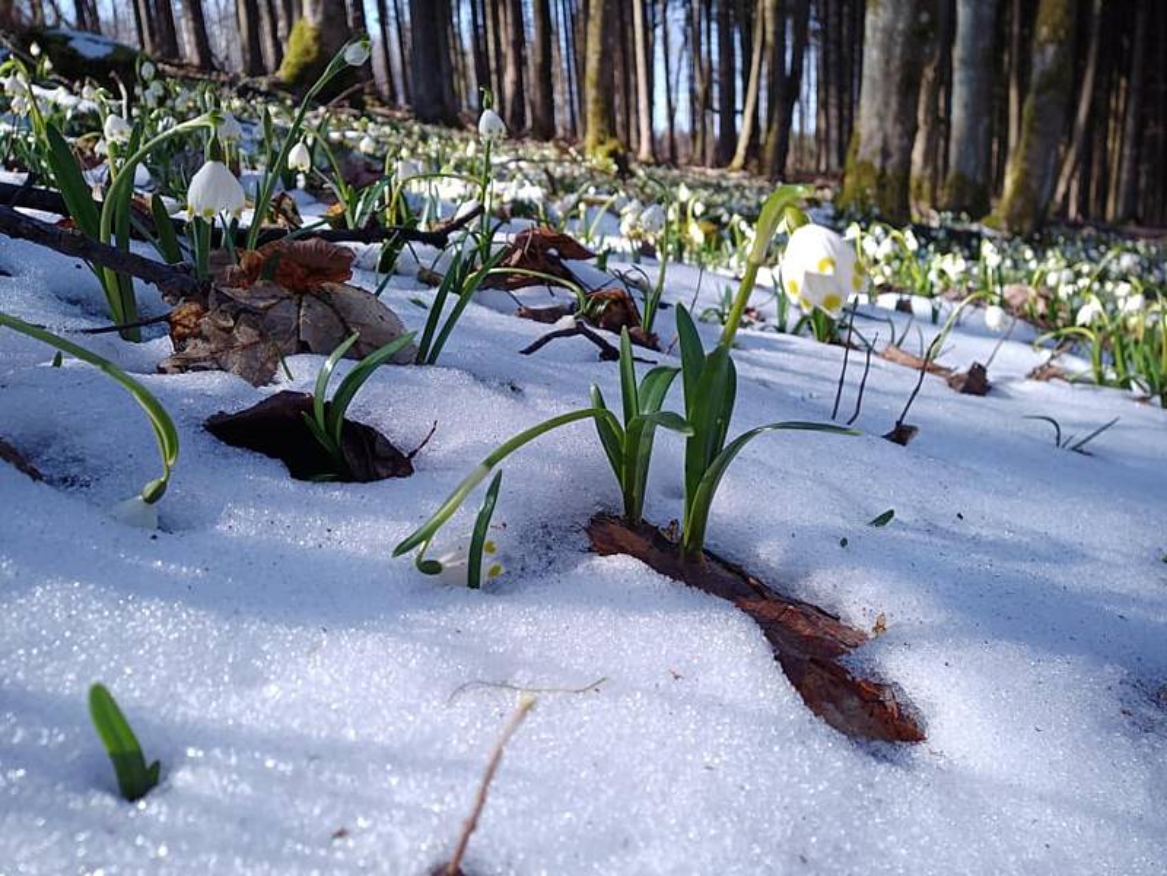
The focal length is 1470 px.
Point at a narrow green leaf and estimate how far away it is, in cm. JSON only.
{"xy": [121, 745], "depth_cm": 35.3}
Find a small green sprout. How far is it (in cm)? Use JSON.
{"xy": [343, 394], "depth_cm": 50.4}
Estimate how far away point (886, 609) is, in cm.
49.2
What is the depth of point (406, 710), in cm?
39.3
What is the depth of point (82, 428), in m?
0.492
